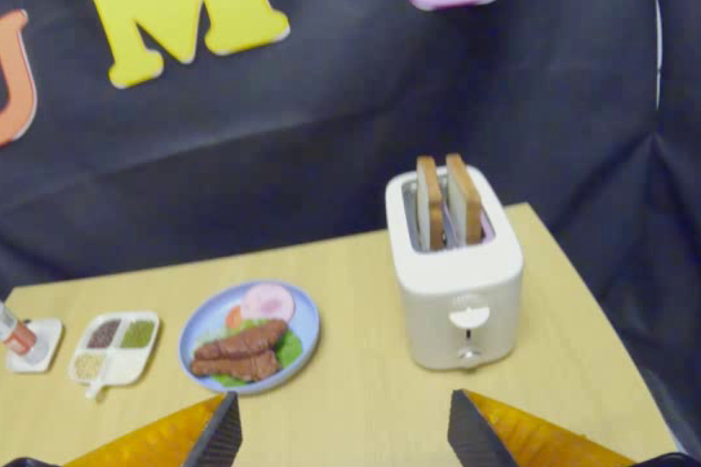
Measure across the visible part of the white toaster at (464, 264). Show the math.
Actual size ≈ 11.5 cm
Opposite edges: (397, 278), (522, 254)
Apparent size = √((522 − 397)² + (278 − 254)²) = 127 px
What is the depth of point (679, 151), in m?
0.623
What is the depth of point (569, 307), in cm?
47.3
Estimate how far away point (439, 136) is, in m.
0.756
